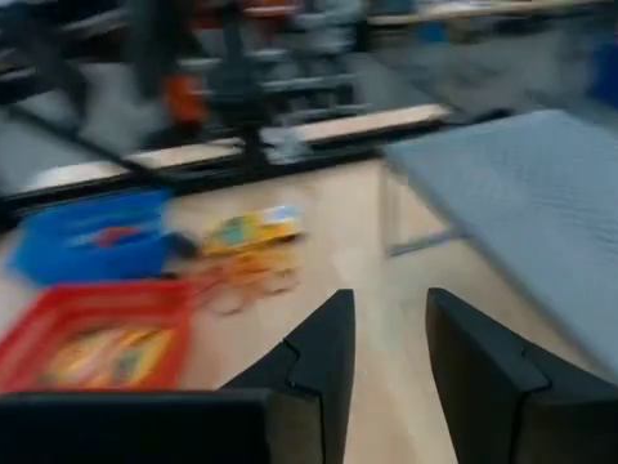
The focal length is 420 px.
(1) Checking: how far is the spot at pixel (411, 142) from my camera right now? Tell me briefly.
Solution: Along the camera's viewing axis, the spot at pixel (411, 142) is 41.1cm out.
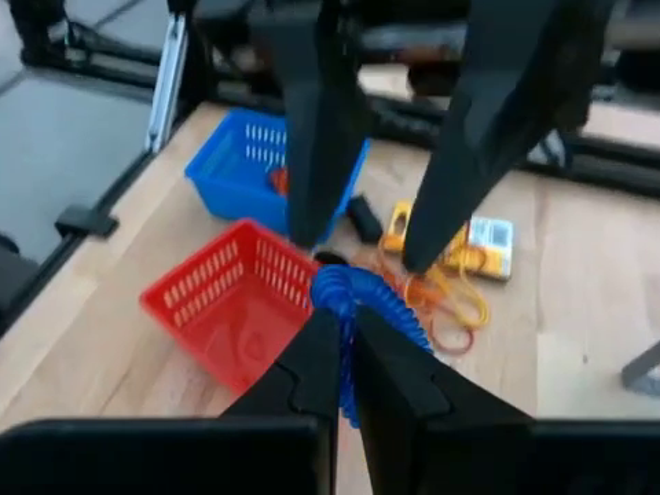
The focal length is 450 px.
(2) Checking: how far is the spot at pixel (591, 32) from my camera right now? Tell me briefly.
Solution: Along the camera's viewing axis, the spot at pixel (591, 32) is 11.7cm out.
